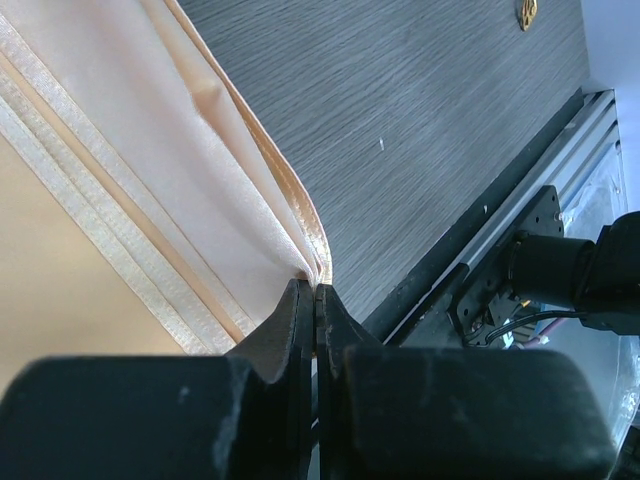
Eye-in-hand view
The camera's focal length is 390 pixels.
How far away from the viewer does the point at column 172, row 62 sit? 171mm.
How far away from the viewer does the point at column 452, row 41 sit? 303mm.
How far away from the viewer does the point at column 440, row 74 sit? 298mm.
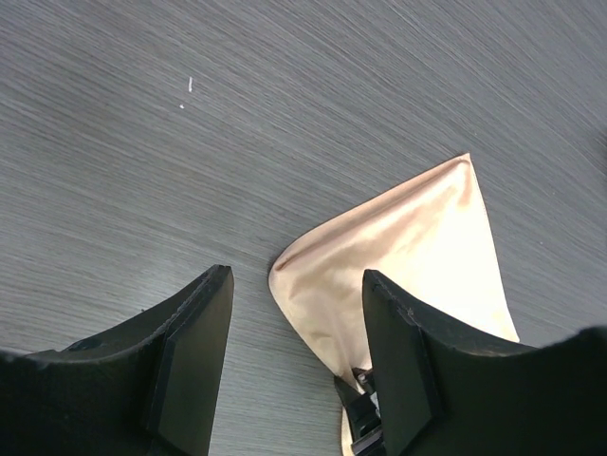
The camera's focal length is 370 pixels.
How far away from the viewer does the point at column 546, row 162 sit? 451mm.
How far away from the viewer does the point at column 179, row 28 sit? 266mm.
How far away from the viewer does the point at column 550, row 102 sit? 444mm.
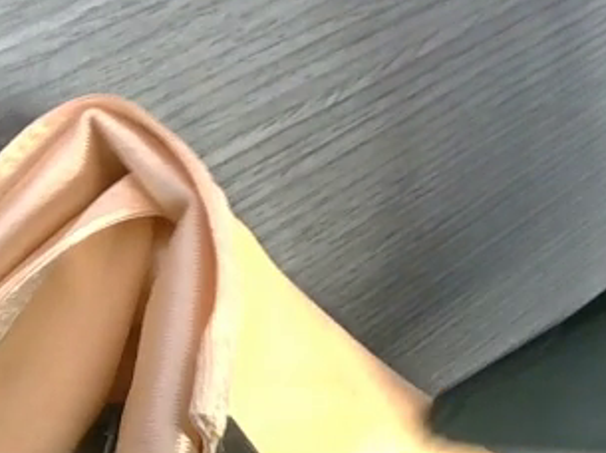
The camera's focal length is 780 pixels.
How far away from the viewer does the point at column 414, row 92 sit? 190mm.
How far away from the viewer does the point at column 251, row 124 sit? 163mm.
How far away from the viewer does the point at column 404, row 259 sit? 194mm.
